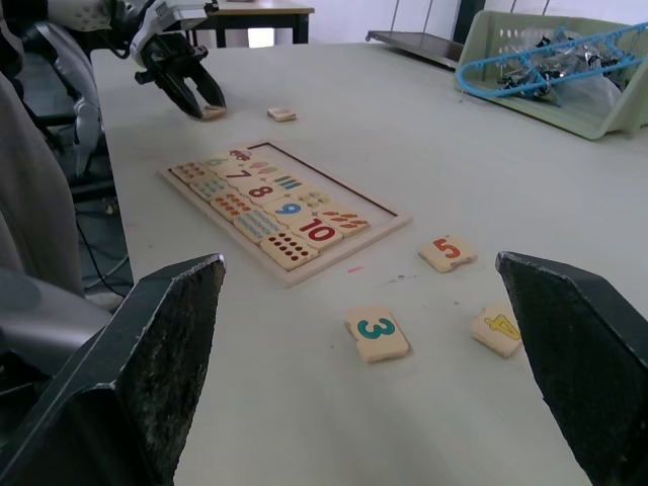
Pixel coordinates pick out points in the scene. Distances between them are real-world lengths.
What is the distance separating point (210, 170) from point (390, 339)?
0.24 metres

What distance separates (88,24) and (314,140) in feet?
1.00

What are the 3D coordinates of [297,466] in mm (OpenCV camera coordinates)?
(-11, 96, 165)

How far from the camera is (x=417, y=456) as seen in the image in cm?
17.0

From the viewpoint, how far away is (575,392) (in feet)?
0.24

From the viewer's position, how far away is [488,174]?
15.52 inches

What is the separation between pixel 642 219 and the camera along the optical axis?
0.34 m

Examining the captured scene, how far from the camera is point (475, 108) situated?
565 millimetres

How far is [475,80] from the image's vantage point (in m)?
0.62

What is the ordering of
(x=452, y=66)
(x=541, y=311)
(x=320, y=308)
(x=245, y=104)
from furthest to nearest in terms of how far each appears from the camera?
(x=452, y=66) → (x=245, y=104) → (x=320, y=308) → (x=541, y=311)

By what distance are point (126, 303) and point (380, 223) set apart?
0.26 m

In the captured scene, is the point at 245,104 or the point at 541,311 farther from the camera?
the point at 245,104

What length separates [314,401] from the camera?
19.0 centimetres

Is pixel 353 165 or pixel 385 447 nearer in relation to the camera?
pixel 385 447

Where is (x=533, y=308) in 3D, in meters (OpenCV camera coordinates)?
(0.046, 0.015, 0.086)

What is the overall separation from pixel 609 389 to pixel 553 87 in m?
0.64

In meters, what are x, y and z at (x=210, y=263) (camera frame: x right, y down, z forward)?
(-0.027, 0.006, 0.093)

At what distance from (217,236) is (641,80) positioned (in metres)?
0.50

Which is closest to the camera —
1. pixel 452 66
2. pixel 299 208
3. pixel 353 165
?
pixel 299 208

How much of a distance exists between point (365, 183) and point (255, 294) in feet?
0.56

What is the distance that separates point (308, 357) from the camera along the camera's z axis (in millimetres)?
210

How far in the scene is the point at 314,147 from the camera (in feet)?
1.41

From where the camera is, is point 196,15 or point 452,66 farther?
point 452,66
